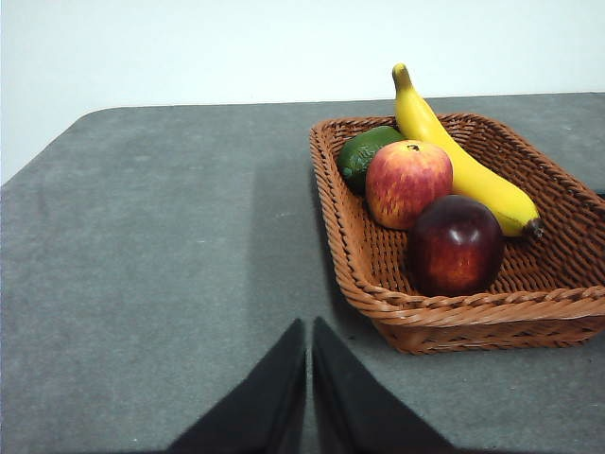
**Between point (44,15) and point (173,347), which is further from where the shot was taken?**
point (44,15)

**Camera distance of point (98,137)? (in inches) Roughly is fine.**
around 23 inches

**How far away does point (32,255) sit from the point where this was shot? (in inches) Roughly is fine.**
around 14 inches

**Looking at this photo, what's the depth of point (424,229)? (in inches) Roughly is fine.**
around 11 inches

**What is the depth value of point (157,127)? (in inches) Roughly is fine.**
around 24 inches

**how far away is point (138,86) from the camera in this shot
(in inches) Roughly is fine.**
around 26 inches

